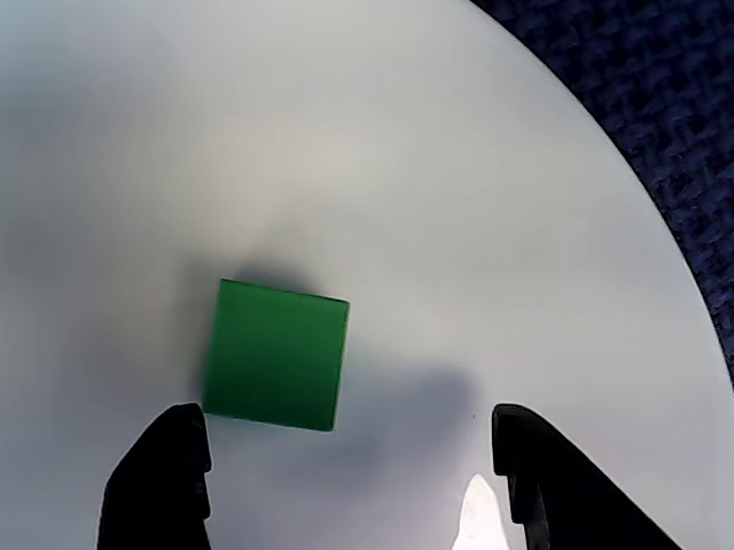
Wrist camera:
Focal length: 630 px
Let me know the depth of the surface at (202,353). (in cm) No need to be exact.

Close to 11 cm.

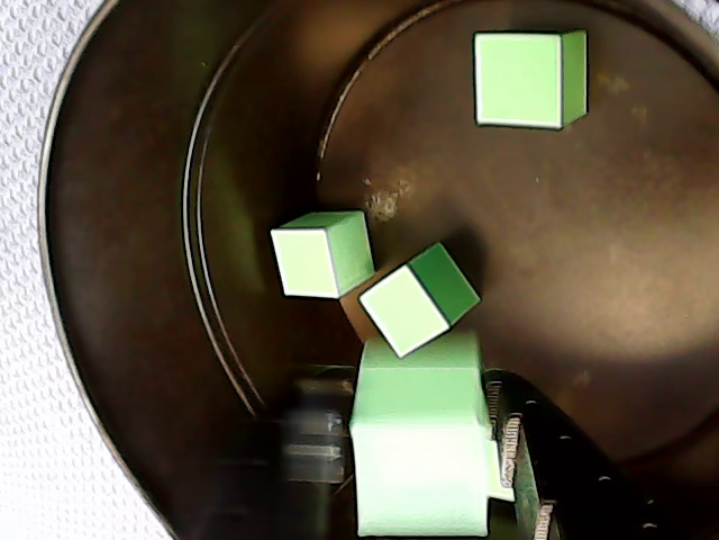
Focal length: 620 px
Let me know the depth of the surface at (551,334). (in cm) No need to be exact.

Close to 18 cm.

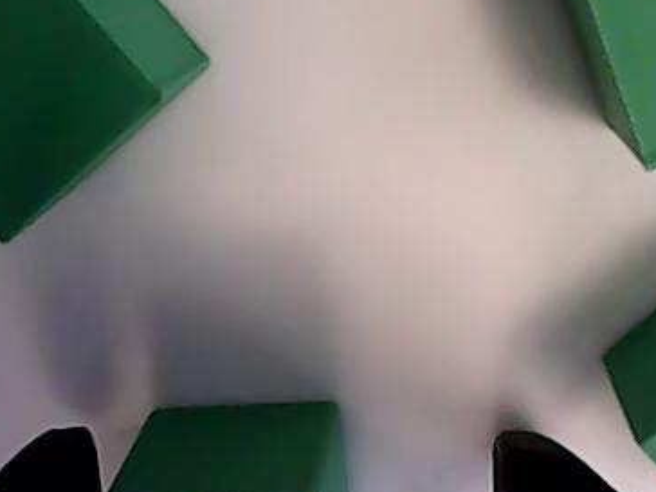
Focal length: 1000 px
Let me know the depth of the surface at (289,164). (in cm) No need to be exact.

Close to 11 cm.

